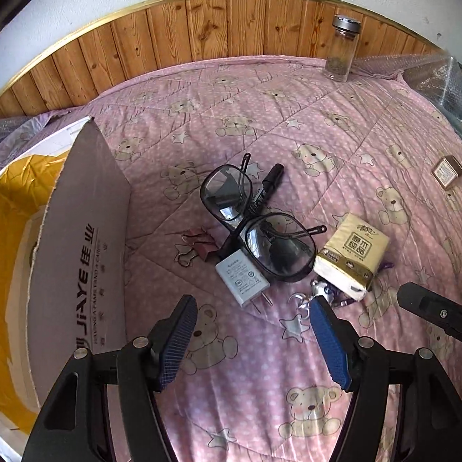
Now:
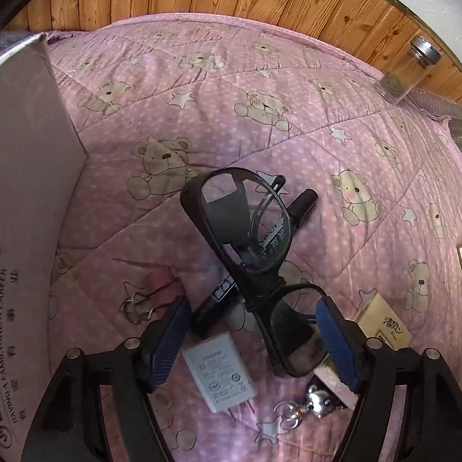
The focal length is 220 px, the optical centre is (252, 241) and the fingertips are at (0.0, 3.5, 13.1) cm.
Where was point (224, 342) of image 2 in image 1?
[239, 253]
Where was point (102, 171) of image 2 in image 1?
[144, 192]
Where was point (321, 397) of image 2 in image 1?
[323, 287]
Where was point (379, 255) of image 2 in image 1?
[344, 190]
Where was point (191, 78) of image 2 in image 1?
[181, 121]
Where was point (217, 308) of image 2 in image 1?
[233, 240]
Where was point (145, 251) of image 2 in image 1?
[184, 225]
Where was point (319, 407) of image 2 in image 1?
[323, 294]
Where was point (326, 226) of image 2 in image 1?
[294, 182]
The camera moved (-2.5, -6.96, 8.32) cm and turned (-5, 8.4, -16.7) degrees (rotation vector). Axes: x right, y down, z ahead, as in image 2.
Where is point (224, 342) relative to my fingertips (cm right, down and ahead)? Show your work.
In image 1: (239, 253)
Lens distortion: too large to triangulate
Depth by eye ≈ 11.1 cm
Right of the camera ≈ -1.6 cm
Down from the camera ≈ 5.5 cm
Offset = (right, down, depth) - fingertips = (-1.6, 5.5, 11.1) - (0.0, 3.5, 13.1) = (-1.6, 2.0, -2.0) cm
Between the fingers? maybe
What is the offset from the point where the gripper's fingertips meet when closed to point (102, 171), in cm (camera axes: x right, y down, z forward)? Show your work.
In image 1: (144, 192)
Lens distortion: noticeable, but triangulation still works here
Corrected for the turn = (144, 192) rotated by (5, -8.4, 16.7) degrees = (121, 129)
Parallax in y = 129 - 171 = -42 px
Pixels from centre = 129 - 241 = -112 px
Depth = (focal length · move down - pixels from centre · move ahead) / parallax = (220 · (-6.96) - (-112) · 8.32) / (-42) = (-1531.2 - (-931.84)) / (-42) = -599.36 / (-42) = 14.3 cm
Right of the camera ≈ -12.4 cm
Down from the camera ≈ -5.8 cm
Offset = (right, down, depth) - fingertips = (-12.4, -5.8, 14.3) - (0.0, 3.5, 13.1) = (-12.4, -9.3, 1.2) cm
Between the fingers? no
